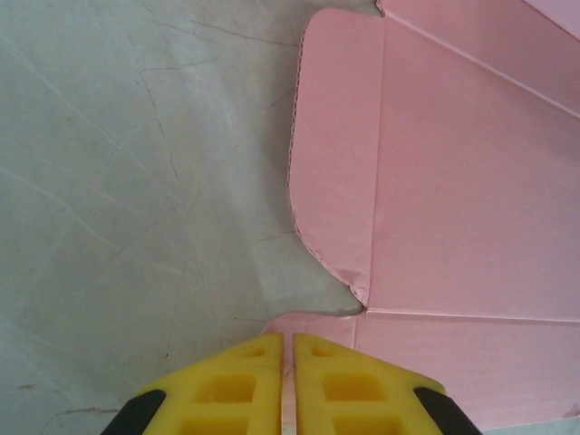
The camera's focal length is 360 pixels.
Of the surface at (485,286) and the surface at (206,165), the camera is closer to the surface at (206,165).
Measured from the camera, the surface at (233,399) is 7cm away.
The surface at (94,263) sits 8cm from the camera.
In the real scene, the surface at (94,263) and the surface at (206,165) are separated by 3cm, point to point.
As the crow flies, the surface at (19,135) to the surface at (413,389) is 9cm.
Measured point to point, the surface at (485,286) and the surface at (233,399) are 11cm apart.
